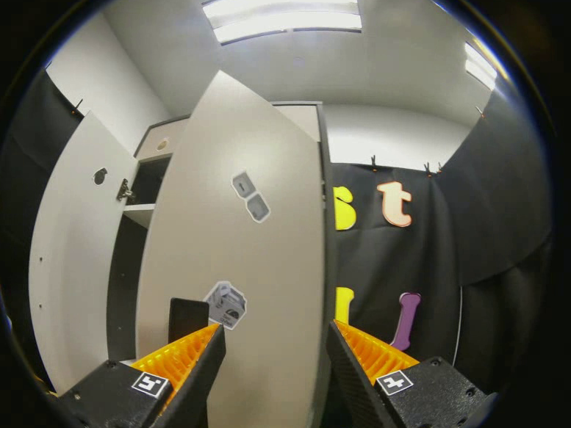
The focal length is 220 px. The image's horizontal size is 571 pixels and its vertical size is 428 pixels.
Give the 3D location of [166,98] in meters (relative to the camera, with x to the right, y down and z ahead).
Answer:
(-1.116, -1.400, 1.627)

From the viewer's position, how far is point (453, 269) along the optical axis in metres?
0.759

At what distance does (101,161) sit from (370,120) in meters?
1.641

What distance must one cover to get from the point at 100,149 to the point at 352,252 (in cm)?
93.8

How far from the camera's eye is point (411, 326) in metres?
0.677

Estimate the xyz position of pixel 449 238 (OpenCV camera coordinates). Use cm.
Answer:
(79.0, 8.8, 82.6)

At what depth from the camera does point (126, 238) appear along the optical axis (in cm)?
49.3

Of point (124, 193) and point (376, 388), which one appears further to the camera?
point (124, 193)

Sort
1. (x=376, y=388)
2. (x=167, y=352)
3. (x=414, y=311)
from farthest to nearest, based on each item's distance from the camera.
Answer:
1. (x=414, y=311)
2. (x=167, y=352)
3. (x=376, y=388)

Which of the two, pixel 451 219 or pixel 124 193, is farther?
pixel 451 219

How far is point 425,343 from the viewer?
0.625 m

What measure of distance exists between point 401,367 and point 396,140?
5.034ft

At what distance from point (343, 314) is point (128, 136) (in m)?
1.940

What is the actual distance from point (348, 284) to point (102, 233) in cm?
82.9

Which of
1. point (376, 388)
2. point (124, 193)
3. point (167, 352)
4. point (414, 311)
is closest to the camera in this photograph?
point (376, 388)

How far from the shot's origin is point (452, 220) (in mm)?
865

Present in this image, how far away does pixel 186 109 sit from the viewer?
1823 mm

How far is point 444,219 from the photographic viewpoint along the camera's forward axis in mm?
874

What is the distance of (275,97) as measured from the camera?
172.9cm

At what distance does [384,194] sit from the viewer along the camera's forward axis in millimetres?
965

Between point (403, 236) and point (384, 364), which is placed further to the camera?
point (403, 236)

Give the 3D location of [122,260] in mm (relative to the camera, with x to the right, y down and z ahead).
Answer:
(-443, 125, 468)

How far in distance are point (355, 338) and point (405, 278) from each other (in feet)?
2.712
